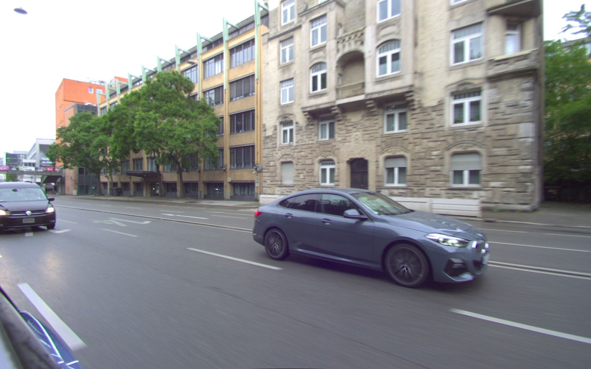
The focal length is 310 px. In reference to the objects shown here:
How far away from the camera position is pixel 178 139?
30.2 metres

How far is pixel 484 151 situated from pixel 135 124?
2930 cm

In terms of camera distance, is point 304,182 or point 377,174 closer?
point 377,174

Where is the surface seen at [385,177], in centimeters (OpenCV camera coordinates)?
(624, -40, 2018)

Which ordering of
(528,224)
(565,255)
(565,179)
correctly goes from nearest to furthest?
1. (565,255)
2. (528,224)
3. (565,179)

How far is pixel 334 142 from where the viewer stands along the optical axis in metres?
22.3

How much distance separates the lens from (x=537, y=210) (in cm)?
1504

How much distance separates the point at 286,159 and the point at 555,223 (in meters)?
17.5

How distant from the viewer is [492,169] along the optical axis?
15996 millimetres

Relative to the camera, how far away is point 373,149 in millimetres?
20319

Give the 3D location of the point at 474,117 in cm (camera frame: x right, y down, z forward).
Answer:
(1018, -355, 1700)

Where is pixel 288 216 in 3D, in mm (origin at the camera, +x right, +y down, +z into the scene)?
(-44, 625, 5996)

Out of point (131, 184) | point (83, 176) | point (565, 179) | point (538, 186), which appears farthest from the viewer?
point (83, 176)

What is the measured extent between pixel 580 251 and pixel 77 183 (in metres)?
80.2

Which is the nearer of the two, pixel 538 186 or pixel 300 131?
pixel 538 186

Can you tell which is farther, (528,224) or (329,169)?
(329,169)

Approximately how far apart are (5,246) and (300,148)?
18.8m

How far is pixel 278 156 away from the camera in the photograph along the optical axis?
26.1 m

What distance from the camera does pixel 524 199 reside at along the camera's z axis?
15.1 meters

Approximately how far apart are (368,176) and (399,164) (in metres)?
2.54

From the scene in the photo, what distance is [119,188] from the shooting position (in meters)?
61.9

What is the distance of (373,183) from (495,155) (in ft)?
22.5

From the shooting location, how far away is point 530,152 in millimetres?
14905
